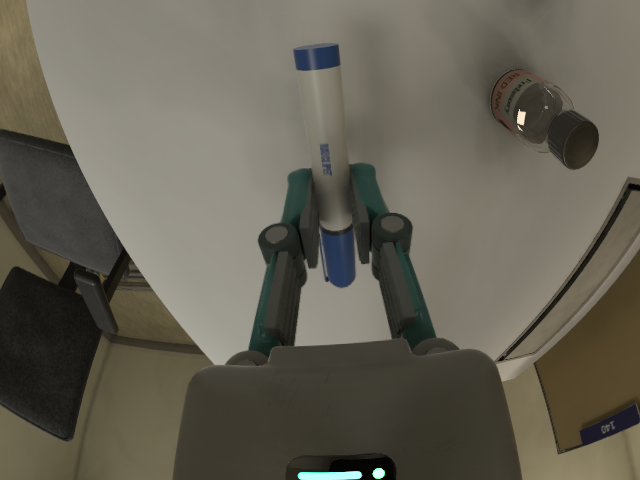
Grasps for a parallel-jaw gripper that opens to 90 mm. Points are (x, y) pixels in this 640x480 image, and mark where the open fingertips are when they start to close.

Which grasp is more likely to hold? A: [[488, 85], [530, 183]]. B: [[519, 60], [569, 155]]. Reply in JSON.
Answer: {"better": "B", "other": "slips"}

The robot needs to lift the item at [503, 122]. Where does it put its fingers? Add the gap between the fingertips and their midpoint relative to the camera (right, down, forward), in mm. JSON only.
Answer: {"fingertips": [[518, 161], [567, 71]], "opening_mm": 62, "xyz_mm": [121, -66, 115]}

